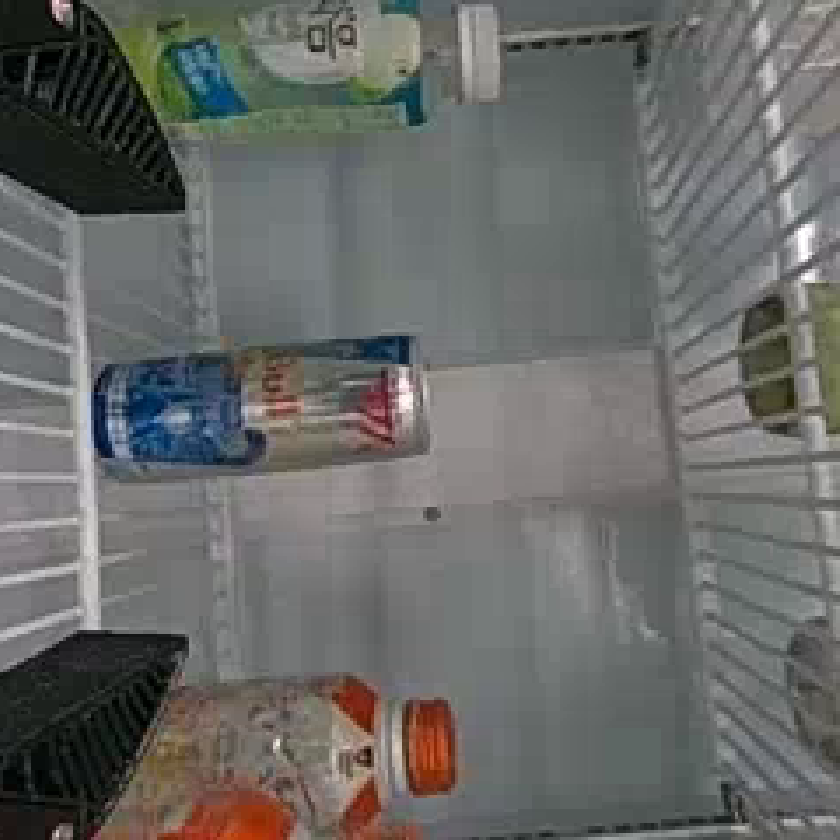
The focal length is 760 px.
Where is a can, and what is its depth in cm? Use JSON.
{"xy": [295, 407], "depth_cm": 29.8}
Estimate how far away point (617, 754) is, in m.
0.45
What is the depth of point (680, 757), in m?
0.45
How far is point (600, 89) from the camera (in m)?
0.48
